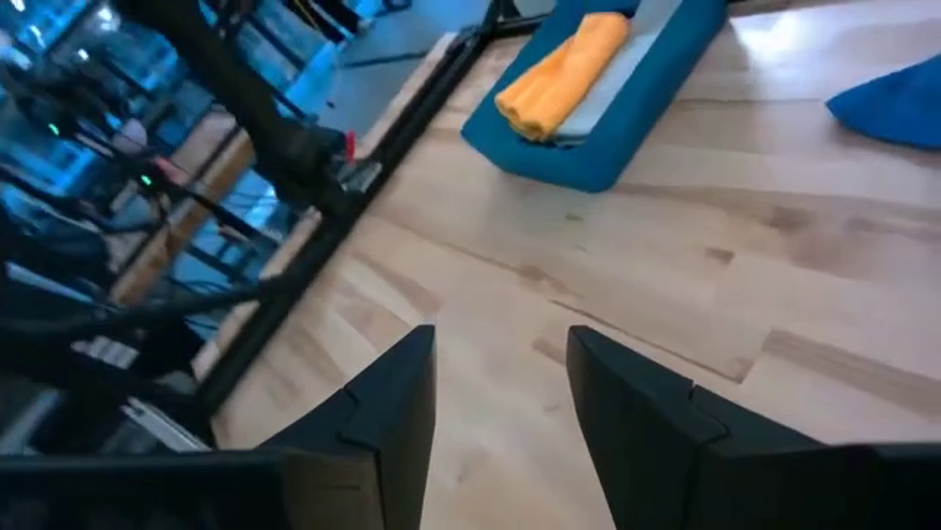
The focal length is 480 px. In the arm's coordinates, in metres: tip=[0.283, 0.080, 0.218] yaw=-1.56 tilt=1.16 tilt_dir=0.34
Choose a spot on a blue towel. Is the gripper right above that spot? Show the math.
Blue towel: pixel (890, 109)
Where the gripper would land: (754, 524)
Error right in the image ≈ 0.168 m
Error up in the image ≈ 0.228 m
Image right, in the arm's axes = (cos(yaw), sin(yaw)) = (cos(-1.56), sin(-1.56)) = (0.011, -1.000)
Image up, in the arm's axes = (-sin(yaw), cos(yaw)) = (1.000, 0.011)
Move = error right · image right + error up · image up = 0.168 · (0.011, -1.000) + 0.228 · (1.000, 0.011) = (0.230, -0.165) m
New position = tip + move = (0.283, 0.080) + (0.230, -0.165) = (0.513, -0.085) m
Length of the move = √(0.230² + (-0.165)²) = 0.283 m
Lined up (within 0.02 m)? 0.283 ≥ 0.02, so no
